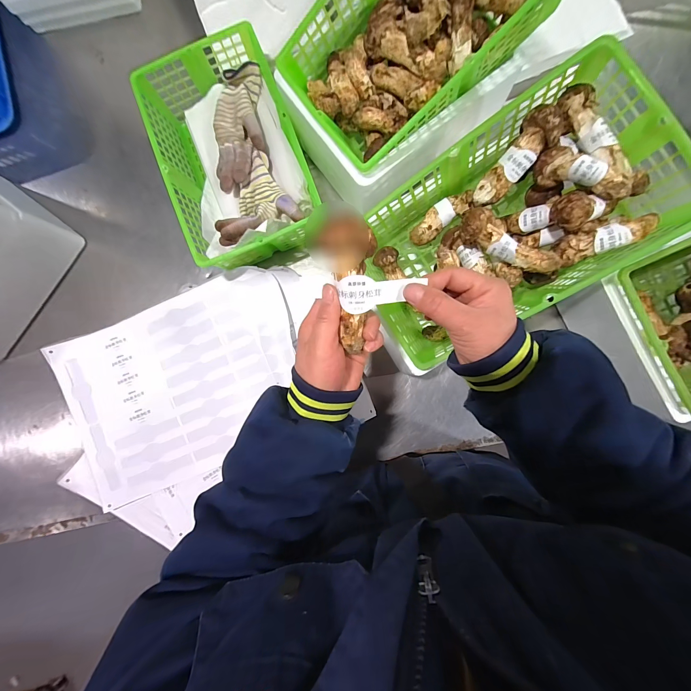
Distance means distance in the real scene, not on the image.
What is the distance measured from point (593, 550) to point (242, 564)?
0.836ft

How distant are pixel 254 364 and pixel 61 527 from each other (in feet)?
1.641

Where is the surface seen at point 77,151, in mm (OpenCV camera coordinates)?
(-553, -400, 618)

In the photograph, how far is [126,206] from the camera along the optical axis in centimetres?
59.3

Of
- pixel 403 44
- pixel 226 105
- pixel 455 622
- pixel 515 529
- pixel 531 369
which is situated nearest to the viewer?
pixel 455 622

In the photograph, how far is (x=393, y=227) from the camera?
0.455m

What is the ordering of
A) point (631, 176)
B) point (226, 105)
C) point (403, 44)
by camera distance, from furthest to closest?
point (226, 105) > point (403, 44) > point (631, 176)

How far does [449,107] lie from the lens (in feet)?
1.377

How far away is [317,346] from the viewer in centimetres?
26.1

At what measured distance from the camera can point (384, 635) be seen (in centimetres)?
13.0

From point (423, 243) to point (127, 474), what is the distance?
66.3 centimetres

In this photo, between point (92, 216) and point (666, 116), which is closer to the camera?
point (666, 116)

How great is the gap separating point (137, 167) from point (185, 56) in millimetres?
226

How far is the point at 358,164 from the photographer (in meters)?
0.414

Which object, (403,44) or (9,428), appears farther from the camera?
(9,428)

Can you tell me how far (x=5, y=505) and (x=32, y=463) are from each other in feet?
0.387

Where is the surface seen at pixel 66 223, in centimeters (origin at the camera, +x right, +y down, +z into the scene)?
(-55.9, -24.4, 60.1)

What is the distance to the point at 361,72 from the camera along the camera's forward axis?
1.413 ft

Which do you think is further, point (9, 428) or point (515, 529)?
point (9, 428)

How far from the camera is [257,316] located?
0.541 m

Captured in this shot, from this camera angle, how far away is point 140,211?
1.943 feet

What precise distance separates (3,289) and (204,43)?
560 mm

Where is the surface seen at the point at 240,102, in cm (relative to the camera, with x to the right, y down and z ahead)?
(-17.5, -40.6, 50.0)
